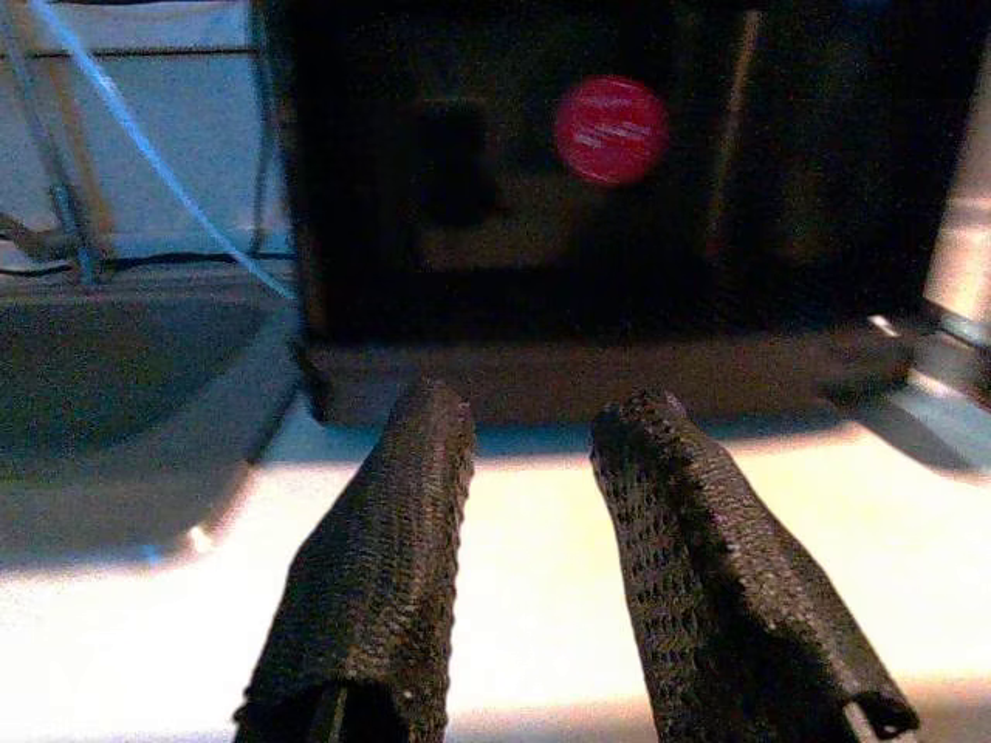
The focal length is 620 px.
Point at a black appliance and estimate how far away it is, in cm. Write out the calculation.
Location: (589, 171)
Endpoints: (291, 211), (942, 211)
Span in pixels = 942 - 291 = 651 px
Actual span ~ 29.8 cm
Depth = focal length * actual span / span in pixels = 620 * 29.8 / 651 = 28.4 cm
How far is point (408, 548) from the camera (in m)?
0.064
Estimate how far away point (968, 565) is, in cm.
20.4
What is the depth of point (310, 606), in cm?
6.1
